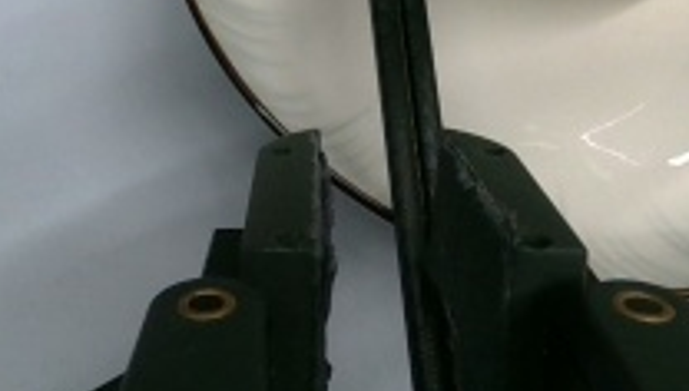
line length the surface at [508, 197] to the surface at [197, 319]: 37 millimetres.
camera-to-surface at [299, 293] distance: 75 millimetres.
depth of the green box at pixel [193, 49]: Not in this picture.
distance camera to the saucer at pixel [680, 127]: 165 millimetres.
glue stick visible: No.
